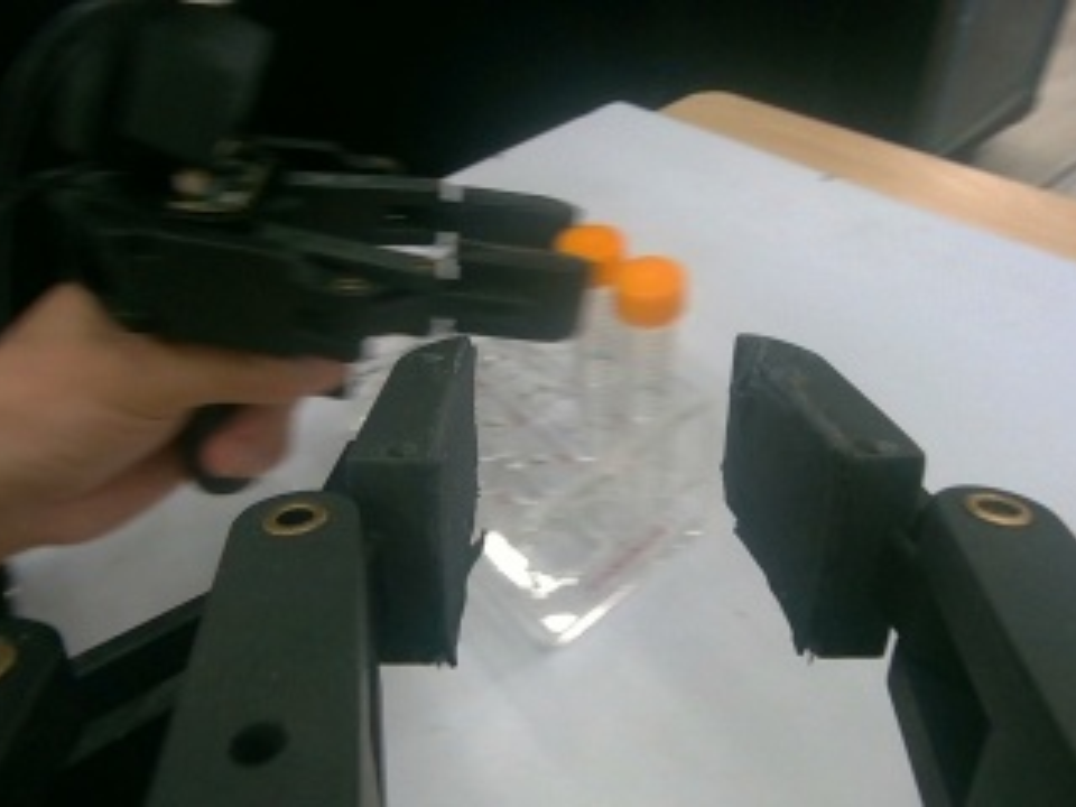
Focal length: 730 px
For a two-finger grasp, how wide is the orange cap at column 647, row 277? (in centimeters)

2

